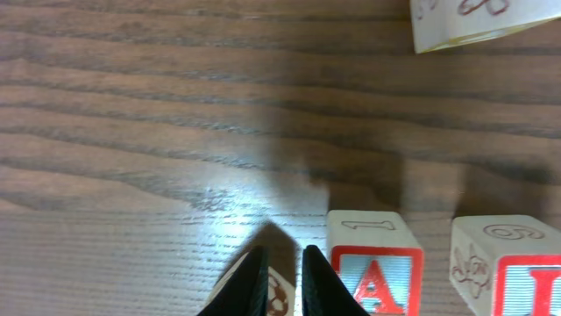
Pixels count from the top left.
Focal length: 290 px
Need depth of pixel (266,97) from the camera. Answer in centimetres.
approx. 11.5 centimetres

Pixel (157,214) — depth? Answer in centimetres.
approx. 13.1 centimetres

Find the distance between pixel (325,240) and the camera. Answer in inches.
approx. 4.9 inches

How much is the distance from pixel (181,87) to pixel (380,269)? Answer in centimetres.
approx. 10.1 centimetres

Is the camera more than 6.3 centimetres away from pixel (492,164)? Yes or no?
yes

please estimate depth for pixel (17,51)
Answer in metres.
approx. 0.122 metres

